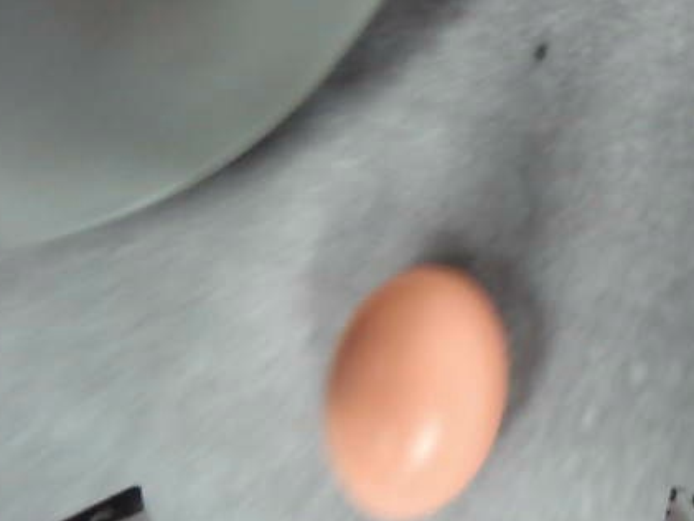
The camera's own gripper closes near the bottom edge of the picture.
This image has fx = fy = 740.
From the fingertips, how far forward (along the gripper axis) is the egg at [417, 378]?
The egg at [417, 378]: 39 millimetres.
